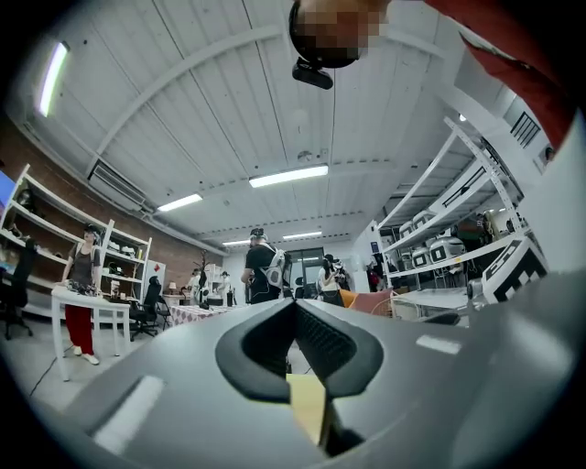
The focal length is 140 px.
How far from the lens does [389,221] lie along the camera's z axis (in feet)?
6.30

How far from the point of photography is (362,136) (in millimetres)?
1621

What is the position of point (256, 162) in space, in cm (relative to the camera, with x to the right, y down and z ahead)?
(-52.3, -110.9, 203.9)

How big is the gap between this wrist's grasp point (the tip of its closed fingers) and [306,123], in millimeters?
1994

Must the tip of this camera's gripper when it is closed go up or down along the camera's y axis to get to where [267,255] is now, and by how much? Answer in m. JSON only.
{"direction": "down", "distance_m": 0.189}

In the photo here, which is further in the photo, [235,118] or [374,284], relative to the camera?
[374,284]

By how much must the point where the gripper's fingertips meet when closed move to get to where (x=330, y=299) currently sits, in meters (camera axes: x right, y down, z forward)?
(0.735, 1.185, 2.231)

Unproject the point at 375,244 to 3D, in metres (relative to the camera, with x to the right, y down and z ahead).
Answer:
(3.668, 0.520, 5.313)

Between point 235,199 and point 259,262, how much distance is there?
2021 millimetres

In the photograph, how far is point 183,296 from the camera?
124.03 inches

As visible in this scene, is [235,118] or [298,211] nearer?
[235,118]

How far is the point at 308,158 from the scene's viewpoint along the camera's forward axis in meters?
1.61

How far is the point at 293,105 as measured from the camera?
126.7cm

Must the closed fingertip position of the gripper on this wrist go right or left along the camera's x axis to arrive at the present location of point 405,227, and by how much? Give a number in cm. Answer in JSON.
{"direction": "right", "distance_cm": 166.1}

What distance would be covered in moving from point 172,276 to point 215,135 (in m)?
4.00

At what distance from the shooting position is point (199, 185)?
231.6cm

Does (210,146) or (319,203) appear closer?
(210,146)

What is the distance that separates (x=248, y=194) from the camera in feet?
9.07

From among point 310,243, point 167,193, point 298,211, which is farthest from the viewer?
point 310,243

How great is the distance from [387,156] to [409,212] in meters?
1.06

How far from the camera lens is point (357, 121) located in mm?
1416

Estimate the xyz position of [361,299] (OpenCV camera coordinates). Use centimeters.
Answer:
(88.4, 83.2, 149.9)

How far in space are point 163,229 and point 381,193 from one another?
576.5 cm

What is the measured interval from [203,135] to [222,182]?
998mm

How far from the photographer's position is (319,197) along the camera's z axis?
3042mm

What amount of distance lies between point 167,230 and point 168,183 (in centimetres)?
169.3

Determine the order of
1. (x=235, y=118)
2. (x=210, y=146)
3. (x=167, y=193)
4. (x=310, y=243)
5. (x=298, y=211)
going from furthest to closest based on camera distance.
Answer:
1. (x=310, y=243)
2. (x=298, y=211)
3. (x=167, y=193)
4. (x=210, y=146)
5. (x=235, y=118)
